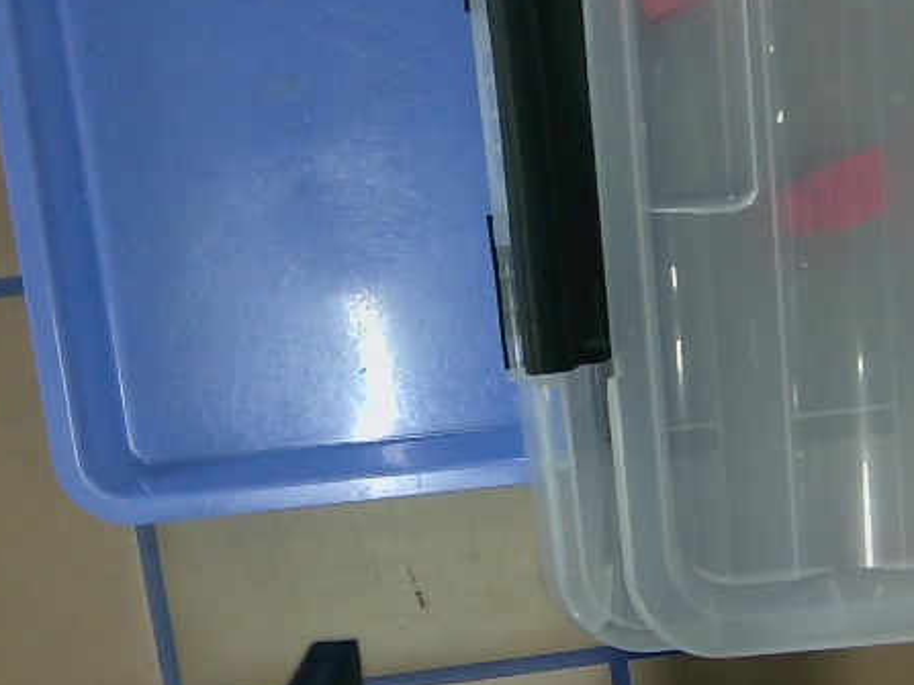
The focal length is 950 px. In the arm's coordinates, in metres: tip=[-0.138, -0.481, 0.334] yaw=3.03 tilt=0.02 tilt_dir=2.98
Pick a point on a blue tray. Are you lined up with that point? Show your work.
Blue tray: at (225, 27)
Going straight down, the gripper lands at: (609, 423)
Error right in the picture ≈ -0.180 m
Error up in the picture ≈ 0.164 m
Picture right, in the arm's axes = (cos(yaw), sin(yaw)) = (cos(3.03), sin(3.03)) = (-0.994, 0.111)
Picture up, in the arm's axes = (-sin(yaw), cos(yaw)) = (-0.111, -0.994)
Move = error right * picture right + error up * picture up = -0.180 * (-0.994, 0.111) + 0.164 * (-0.111, -0.994) = (0.161, -0.183) m
Goal = tip + move = (-0.138, -0.481) + (0.161, -0.183) = (0.023, -0.664) m
Length of the move = sqrt(0.161^2 + (-0.183)^2) = 0.244 m
Lined up (within 0.02 m)? 0.244 >= 0.02, so no
